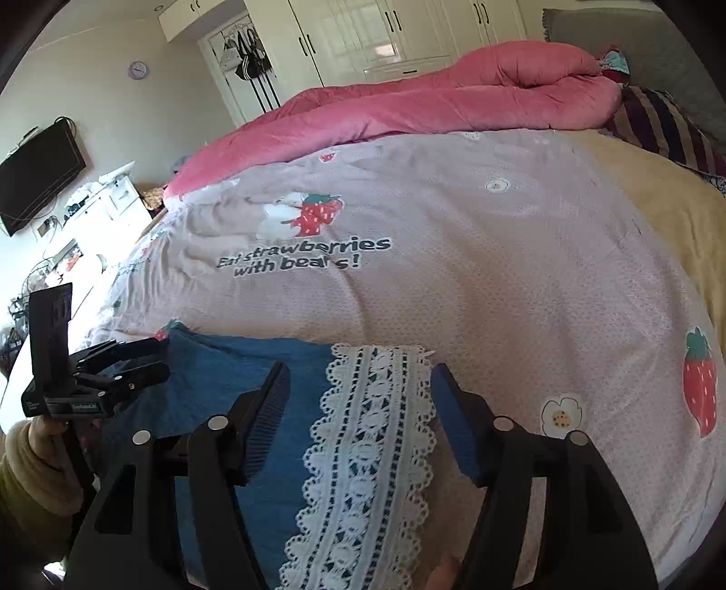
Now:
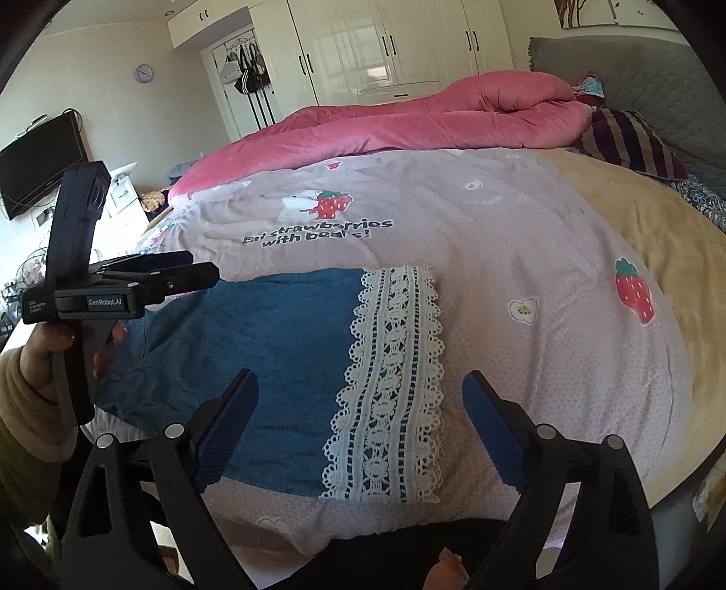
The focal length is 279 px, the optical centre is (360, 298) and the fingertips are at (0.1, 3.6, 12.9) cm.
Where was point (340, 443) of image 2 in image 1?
out of view
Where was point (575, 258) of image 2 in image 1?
[635, 315]
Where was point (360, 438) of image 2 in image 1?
out of view
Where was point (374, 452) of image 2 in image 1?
out of view
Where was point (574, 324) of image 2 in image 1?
[624, 445]
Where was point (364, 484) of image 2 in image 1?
out of view
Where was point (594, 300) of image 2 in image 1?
[654, 399]
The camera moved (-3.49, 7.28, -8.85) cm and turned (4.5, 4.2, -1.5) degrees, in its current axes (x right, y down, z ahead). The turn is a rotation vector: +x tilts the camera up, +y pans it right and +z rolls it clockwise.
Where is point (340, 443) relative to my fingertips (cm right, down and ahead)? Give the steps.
Match in image 1: out of view, so can't triangulate
Depth by eye ≈ 15.3 cm
Right of the camera ≈ -1.2 cm
Down from the camera ≈ 8.8 cm
From the fingertips = (right, down, depth) - fingertips = (-1.2, 8.8, 15.3) - (0.1, 3.6, 12.9) = (-1.3, 5.2, 2.4) cm
Is that point where the fingertips would close? no
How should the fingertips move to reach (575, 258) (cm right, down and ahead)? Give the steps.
Match in image 1: (635, 315)
Lens distortion: too large to triangulate
Depth by eye ≈ 22.9 cm
Right of the camera ≈ 22.8 cm
Down from the camera ≈ -4.3 cm
From the fingertips = (right, down, depth) - fingertips = (22.8, -4.3, 22.9) - (0.1, 3.6, 12.9) = (22.7, -7.9, 10.0) cm
Is that point where the fingertips would close? no
